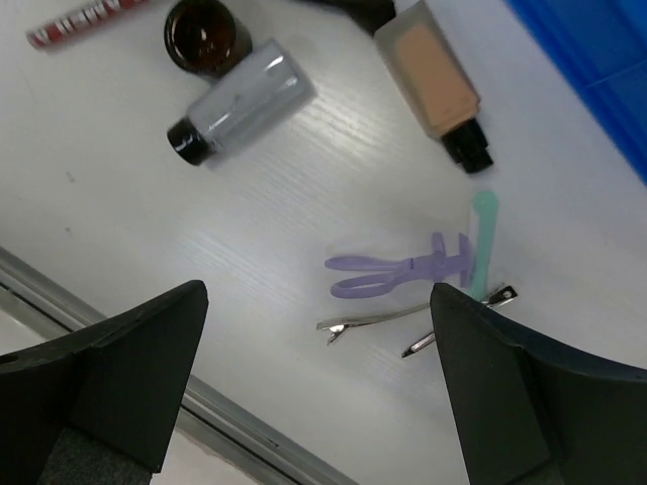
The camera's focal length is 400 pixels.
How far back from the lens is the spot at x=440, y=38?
0.217 meters

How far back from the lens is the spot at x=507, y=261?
0.257 meters

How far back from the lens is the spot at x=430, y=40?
0.217 meters

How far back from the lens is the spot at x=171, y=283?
0.297 meters

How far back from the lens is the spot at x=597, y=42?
0.195 meters

